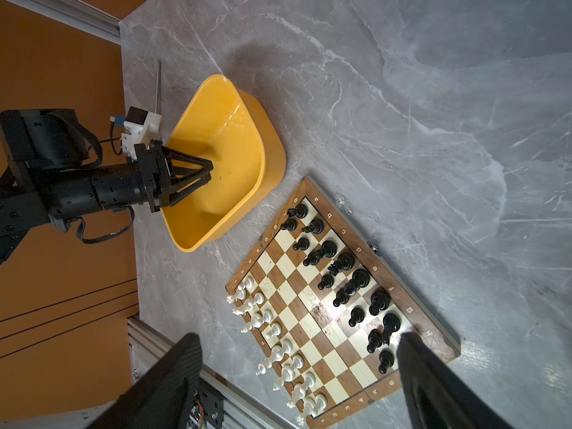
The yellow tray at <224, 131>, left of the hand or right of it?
left
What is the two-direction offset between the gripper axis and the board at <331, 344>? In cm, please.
right 4.5; down 19.7
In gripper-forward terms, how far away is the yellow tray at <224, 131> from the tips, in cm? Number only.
34.8
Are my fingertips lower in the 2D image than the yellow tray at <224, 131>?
yes
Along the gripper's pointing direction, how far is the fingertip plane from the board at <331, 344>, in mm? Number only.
139
